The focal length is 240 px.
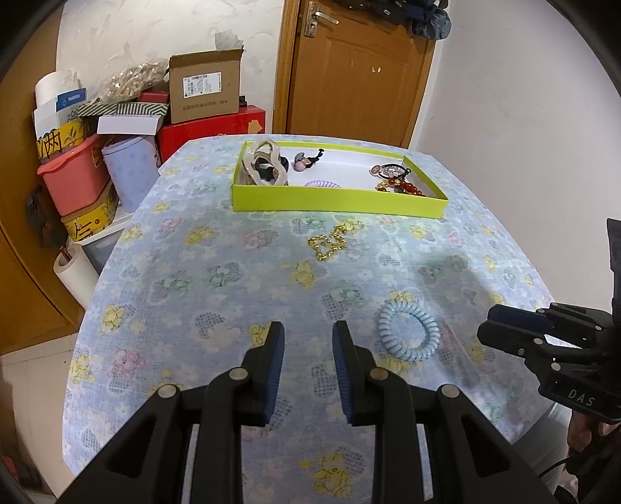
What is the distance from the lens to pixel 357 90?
92.0cm

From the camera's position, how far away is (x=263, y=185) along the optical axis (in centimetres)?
23.7

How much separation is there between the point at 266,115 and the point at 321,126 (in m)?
0.274

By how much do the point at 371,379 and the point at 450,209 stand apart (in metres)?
0.355

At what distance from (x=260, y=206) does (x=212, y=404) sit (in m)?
0.223

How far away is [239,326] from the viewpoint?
0.165m

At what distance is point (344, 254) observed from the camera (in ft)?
0.744

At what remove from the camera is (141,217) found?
0.235m

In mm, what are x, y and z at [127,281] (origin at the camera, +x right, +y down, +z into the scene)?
(-165, 14, 174)

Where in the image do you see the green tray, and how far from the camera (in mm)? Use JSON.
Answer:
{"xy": [338, 202], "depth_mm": 263}

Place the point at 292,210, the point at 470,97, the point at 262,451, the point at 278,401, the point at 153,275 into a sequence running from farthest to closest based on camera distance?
the point at 470,97
the point at 292,210
the point at 153,275
the point at 278,401
the point at 262,451

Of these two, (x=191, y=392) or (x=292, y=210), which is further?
(x=292, y=210)

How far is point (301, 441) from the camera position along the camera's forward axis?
0.115m

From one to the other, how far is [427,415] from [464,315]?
170 millimetres

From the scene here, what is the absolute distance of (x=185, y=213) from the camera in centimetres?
24.5

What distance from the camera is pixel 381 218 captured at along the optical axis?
0.279 meters

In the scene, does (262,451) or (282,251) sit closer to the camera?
(262,451)

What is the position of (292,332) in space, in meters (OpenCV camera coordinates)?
(-0.010, 0.047, 0.167)
